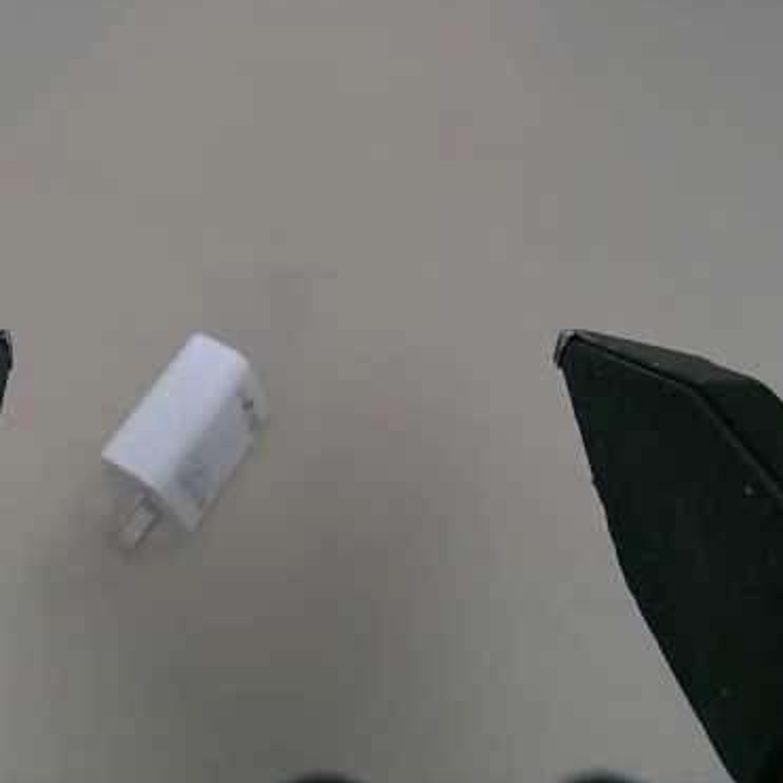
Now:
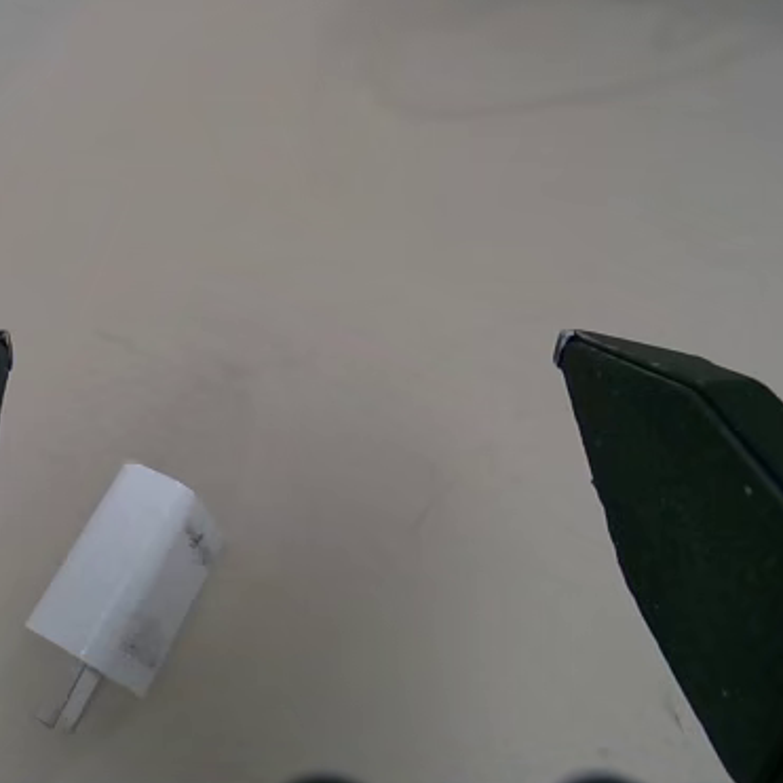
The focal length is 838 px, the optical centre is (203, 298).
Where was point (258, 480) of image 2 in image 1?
[309, 362]
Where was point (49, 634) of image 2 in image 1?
[120, 461]
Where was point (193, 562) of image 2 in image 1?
[243, 424]
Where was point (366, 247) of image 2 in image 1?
[429, 165]
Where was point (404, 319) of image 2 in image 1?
[457, 232]
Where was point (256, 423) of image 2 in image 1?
[312, 313]
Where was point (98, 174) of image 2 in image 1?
[185, 82]
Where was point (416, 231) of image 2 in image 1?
[479, 153]
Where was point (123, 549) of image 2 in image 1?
[185, 401]
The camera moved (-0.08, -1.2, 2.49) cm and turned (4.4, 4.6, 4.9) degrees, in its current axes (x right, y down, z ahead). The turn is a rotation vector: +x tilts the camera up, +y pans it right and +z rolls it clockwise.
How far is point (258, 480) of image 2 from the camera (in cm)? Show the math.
Match in image 1: (309, 362)
Lens distortion: small
Corrected for the turn = (309, 362) rotated by (-4.4, -4.6, -4.9) degrees = (250, 420)
Shift in y = 420 - 480 = -60 px
Pixels from centre = 420 - 298 = 122 px
Depth = (focal length × move down - pixels from centre × move ahead) / shift = (838 × (-1.2) - 122 × 2.49) / (-60) = (-1005.6 - 303.78) / (-60) = -1309.38 / (-60) = 21.8 cm
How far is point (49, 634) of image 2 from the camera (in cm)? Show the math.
Match in image 1: (120, 461)
Lens distortion: small
Corrected for the turn = (120, 461) rotated by (-4.4, -4.6, -4.9) degrees = (67, 541)
Shift in y = 541 - 634 = -93 px
Pixels from centre = 541 - 298 = 243 px
Depth = (focal length × move down - pixels from centre × move ahead) / shift = (838 × (-1.2) - 243 × 2.49) / (-93) = (-1005.6 - 605.07) / (-93) = -1610.67 / (-93) = 17.3 cm
